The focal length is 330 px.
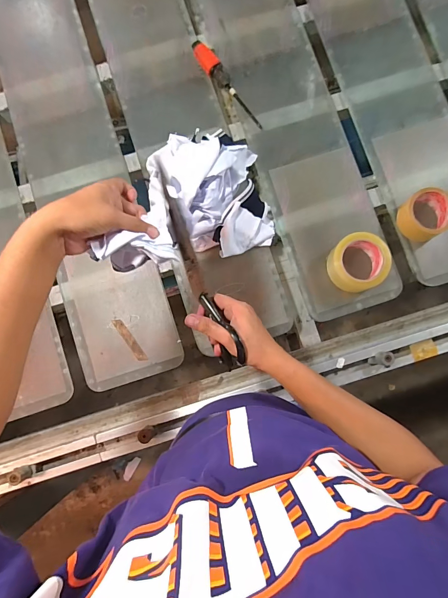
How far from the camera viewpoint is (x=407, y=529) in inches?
8.40

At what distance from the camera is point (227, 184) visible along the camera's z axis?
0.646 meters

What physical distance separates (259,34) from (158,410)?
79.8 centimetres

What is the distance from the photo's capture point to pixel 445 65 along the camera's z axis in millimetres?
686

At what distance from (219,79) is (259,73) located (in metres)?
0.090

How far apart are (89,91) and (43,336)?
508 millimetres

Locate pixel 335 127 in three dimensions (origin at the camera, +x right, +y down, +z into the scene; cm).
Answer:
(23.0, -34.8, 68.3)

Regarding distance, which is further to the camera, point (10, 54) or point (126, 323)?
point (10, 54)

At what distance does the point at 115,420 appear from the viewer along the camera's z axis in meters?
0.622

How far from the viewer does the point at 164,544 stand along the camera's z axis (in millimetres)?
240

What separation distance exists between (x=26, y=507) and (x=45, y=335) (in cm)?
67.0

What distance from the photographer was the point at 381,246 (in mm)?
605

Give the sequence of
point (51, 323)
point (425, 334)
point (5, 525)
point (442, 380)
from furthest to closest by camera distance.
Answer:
point (442, 380), point (5, 525), point (51, 323), point (425, 334)

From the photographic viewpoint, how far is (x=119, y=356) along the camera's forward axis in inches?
25.32

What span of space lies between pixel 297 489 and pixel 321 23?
0.872 metres

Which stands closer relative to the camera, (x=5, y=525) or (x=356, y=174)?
(x=356, y=174)

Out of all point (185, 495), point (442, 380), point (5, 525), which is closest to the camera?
point (185, 495)

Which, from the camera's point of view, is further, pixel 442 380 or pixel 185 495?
pixel 442 380

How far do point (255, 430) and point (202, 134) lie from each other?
0.546 meters

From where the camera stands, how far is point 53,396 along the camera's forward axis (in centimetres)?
63.7

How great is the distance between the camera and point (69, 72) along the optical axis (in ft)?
2.347

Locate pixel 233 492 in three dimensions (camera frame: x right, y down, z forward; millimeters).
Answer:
(10, 181, 292)

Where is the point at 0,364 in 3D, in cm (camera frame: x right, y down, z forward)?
(-21.1, 6.3, 31.3)
